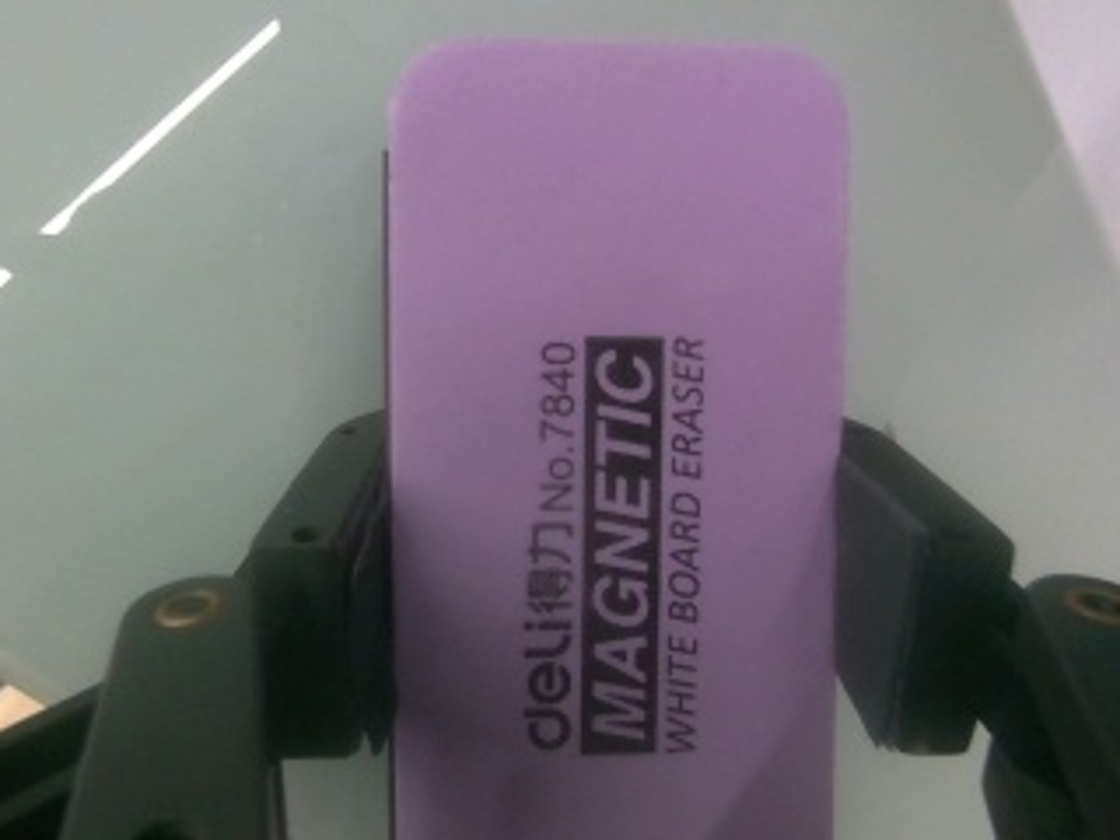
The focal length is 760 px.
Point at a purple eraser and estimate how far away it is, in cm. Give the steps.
Pixel: (614, 201)
Edge pixels: (393, 440), (838, 440)
Size in pixels = 838 - 393 = 445 px
Actual size ≈ 5.1 cm
Depth = focal length * actual size / size in pixels = 760 * 5.1 / 445 = 8.7 cm
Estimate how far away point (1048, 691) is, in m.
0.06
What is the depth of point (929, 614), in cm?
7.2
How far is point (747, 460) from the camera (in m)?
0.09
